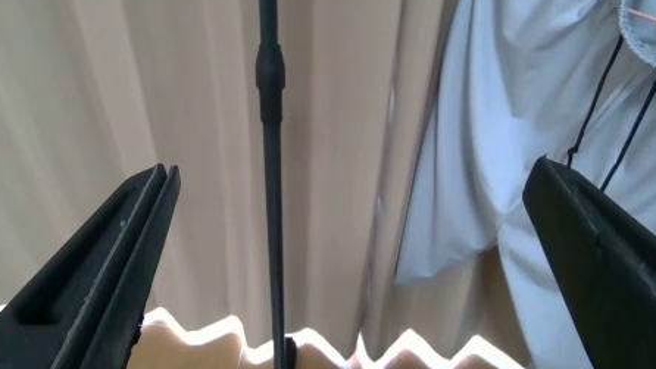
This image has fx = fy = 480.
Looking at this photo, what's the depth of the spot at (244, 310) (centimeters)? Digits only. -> 115.3
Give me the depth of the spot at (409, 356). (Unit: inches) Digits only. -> 47.3
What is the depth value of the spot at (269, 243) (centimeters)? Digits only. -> 72.2
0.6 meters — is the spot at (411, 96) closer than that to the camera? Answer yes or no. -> no
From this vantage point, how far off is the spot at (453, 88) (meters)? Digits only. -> 0.713
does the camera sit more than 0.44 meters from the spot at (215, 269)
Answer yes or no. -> yes
